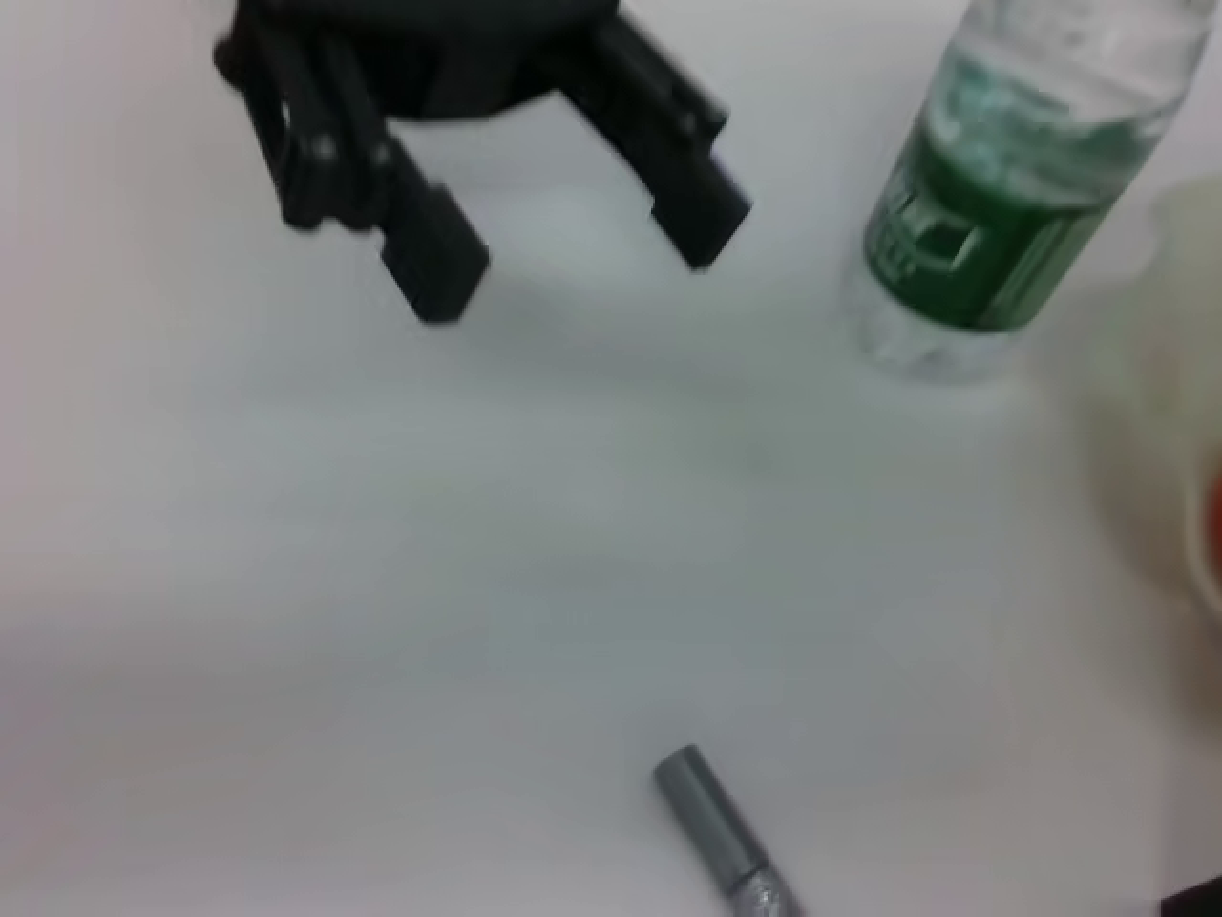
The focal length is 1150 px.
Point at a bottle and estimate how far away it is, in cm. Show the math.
Pixel: (1012, 191)
Opposite edges: (923, 107), (1111, 206)
Span in the image = sqrt((1111 - 923)^2 + (206 - 107)^2) = 212 px
True span ≈ 5.5 cm
Depth = focal length * true span / span in the image = 1150 * 5.5 / 212 = 29.8 cm
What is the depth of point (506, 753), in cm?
28.3
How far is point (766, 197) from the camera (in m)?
0.404
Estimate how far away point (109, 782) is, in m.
0.266
